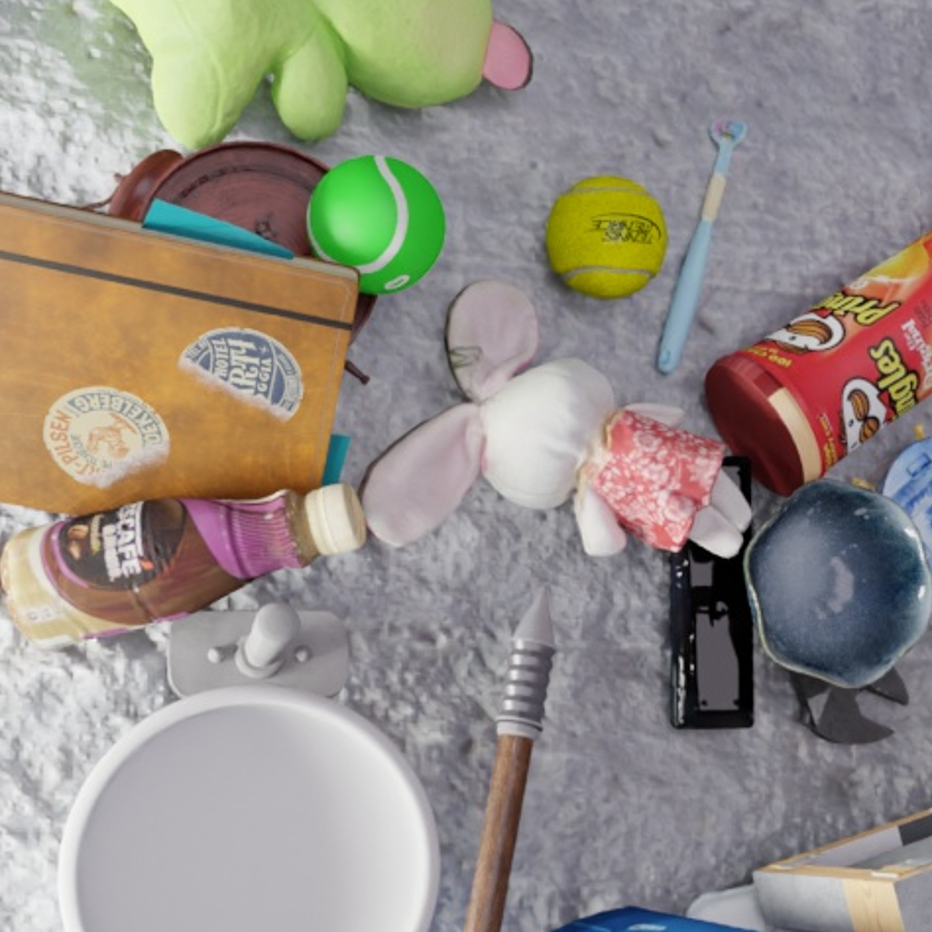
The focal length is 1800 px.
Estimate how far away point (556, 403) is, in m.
0.896
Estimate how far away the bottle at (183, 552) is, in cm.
86.8
